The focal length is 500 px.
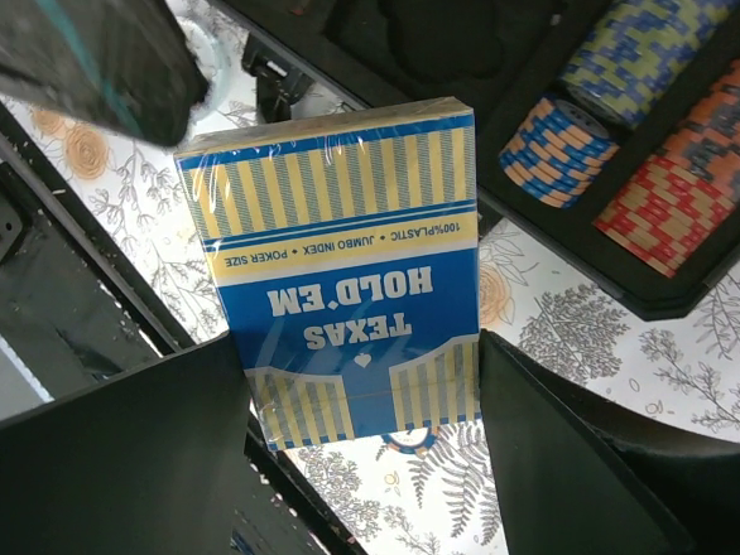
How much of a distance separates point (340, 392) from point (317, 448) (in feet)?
0.749

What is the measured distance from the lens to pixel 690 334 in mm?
261

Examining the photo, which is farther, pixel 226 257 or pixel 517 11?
pixel 517 11

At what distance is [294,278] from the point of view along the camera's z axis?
0.396 feet

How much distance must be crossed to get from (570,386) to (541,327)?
19.6 cm

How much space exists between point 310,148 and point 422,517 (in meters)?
0.298

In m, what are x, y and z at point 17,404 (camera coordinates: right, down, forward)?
(-0.303, 0.109, 0.420)

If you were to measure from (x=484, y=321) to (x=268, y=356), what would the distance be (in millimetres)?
188

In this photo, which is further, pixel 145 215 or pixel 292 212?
pixel 145 215

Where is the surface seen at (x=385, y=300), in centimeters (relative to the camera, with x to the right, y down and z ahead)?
(0.4, 0.6, 12.5)

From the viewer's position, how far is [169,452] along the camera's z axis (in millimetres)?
81

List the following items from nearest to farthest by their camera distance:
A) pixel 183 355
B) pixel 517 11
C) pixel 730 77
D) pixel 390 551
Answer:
pixel 183 355 < pixel 730 77 < pixel 517 11 < pixel 390 551

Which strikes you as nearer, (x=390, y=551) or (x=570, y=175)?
(x=570, y=175)

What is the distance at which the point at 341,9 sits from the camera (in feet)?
0.779

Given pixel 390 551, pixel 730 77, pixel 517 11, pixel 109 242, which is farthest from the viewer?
pixel 109 242

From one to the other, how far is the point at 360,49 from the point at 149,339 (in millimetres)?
258

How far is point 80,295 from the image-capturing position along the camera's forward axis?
0.377 metres

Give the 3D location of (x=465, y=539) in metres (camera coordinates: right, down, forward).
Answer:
(0.063, 0.174, 0.324)

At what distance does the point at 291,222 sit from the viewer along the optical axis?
114 mm

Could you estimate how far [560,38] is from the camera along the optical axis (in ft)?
0.678

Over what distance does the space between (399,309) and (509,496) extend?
0.164 feet

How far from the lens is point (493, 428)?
0.402 feet

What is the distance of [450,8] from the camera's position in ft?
0.764
